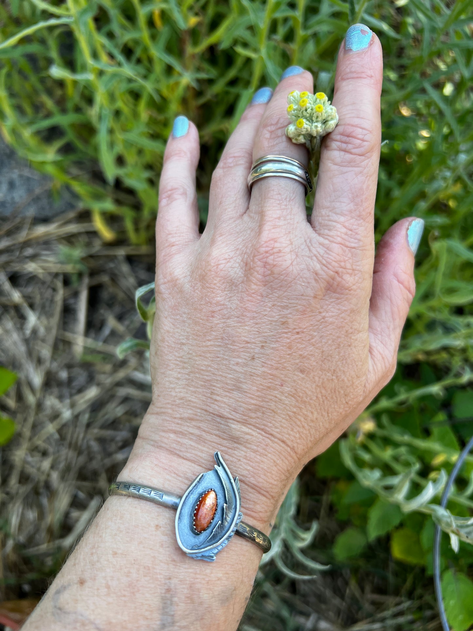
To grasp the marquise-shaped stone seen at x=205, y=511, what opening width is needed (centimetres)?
Somewhere near 0.7 centimeters.

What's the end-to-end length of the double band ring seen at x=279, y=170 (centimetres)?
around 2.1 centimeters

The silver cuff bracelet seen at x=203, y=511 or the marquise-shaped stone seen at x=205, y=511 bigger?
The silver cuff bracelet is larger.

